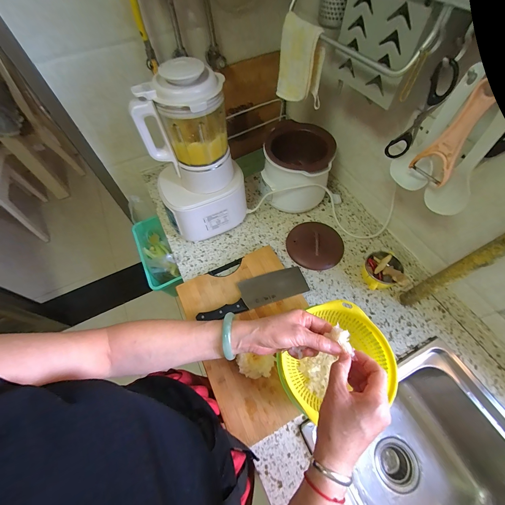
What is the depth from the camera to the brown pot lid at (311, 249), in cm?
71.3
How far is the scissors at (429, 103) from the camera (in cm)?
37.5
